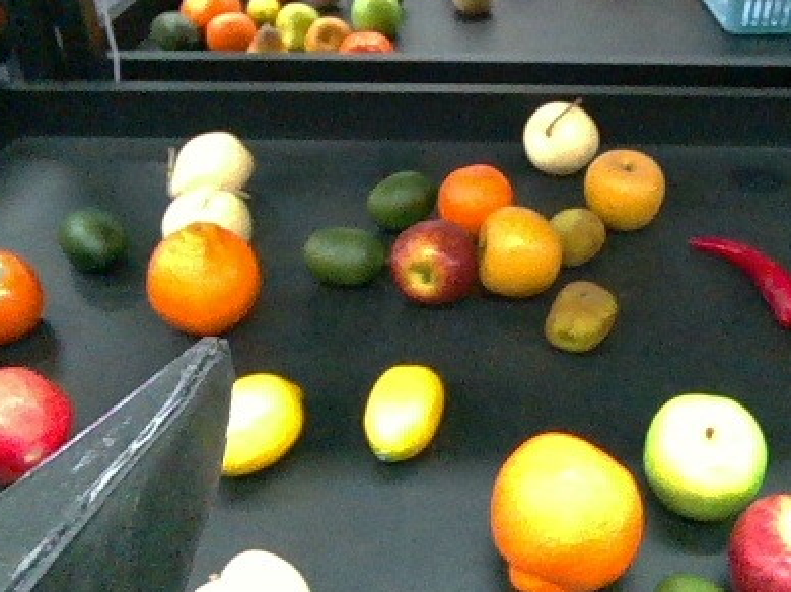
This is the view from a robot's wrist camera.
The left-right offset of the large orange at (566, 515) with respect to the end effector is 38 mm right.
From the lens, the large orange at (566, 515) is about 485 mm away.
On the wrist cam picture, the large orange at (566, 515) is away from where the fingers aim, vertically, by 343 mm down.
